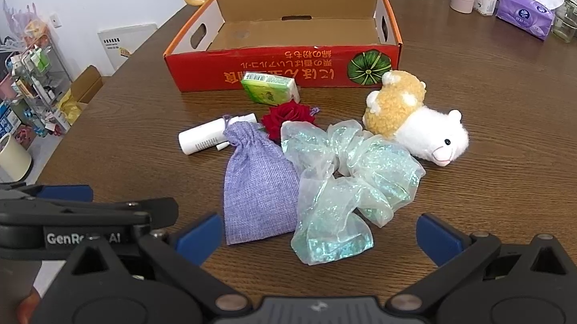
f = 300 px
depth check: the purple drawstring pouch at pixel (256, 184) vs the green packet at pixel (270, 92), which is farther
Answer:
The more distant is the green packet.
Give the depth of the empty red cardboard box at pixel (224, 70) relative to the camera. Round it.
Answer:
The depth is 39 cm.
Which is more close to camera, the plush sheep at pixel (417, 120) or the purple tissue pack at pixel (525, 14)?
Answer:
Closer: the plush sheep
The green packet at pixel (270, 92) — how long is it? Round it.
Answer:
About 7 cm, I think.
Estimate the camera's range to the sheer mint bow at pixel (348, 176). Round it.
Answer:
The sheer mint bow at pixel (348, 176) sits about 27 cm away.
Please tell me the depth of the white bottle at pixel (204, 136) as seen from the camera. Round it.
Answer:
33 cm or so.
